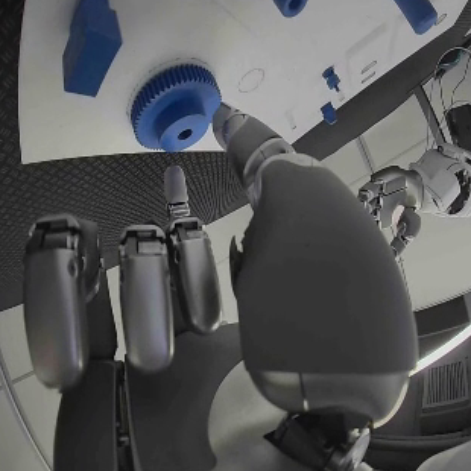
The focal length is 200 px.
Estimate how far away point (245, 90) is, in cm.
15.8
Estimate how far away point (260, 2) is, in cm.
8.6
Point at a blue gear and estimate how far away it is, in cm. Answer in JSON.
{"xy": [183, 110], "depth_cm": 11.2}
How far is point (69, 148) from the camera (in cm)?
10.5
